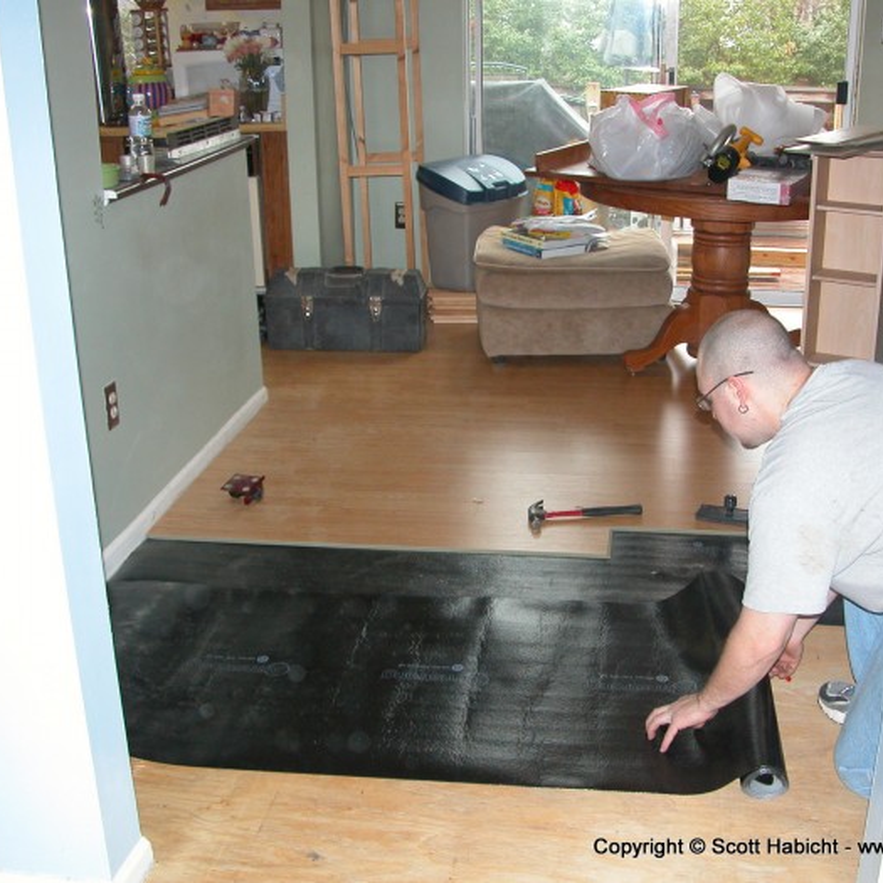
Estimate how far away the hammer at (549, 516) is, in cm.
399.6
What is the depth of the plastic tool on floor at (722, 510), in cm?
398.4
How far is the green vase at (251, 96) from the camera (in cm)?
633.2
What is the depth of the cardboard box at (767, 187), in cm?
478.1
